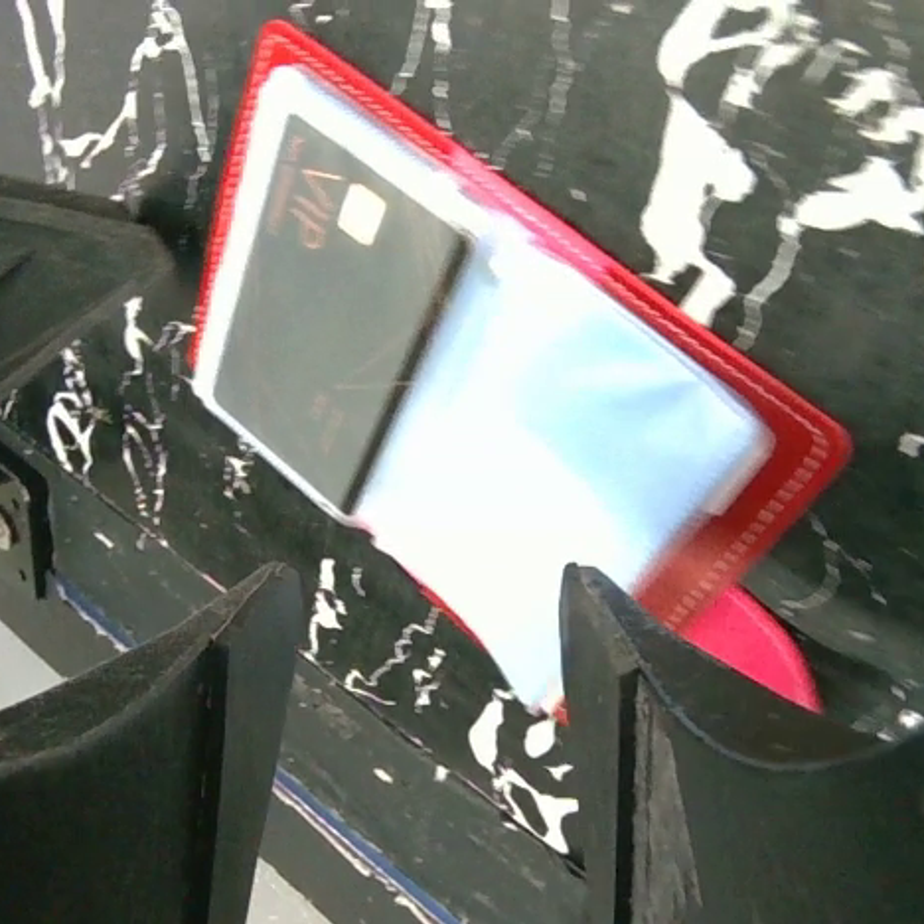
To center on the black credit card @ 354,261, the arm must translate left.
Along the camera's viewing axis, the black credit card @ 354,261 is 19 centimetres out.
